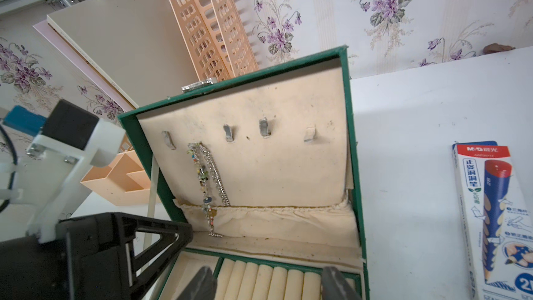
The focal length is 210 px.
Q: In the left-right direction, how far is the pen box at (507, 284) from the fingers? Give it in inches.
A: Right 8 inches
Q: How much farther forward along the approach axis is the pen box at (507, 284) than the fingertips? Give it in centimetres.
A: 5 centimetres
